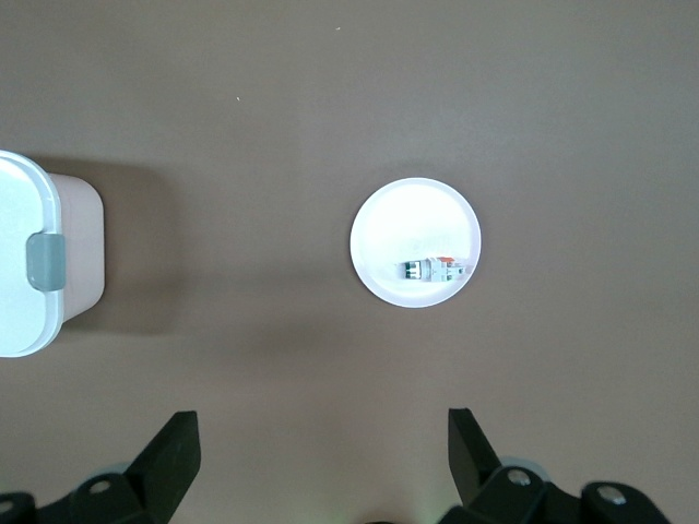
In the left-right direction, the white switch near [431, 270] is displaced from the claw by one hundred twenty-five millimetres right.
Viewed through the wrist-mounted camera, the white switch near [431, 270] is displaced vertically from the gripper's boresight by two millimetres up.
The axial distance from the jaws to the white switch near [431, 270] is four hundred twenty-three millimetres.
